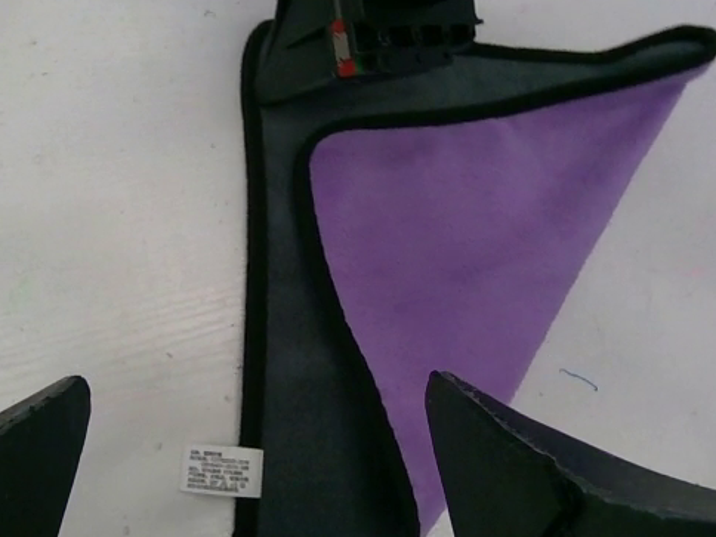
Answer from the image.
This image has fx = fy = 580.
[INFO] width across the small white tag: 20 mm
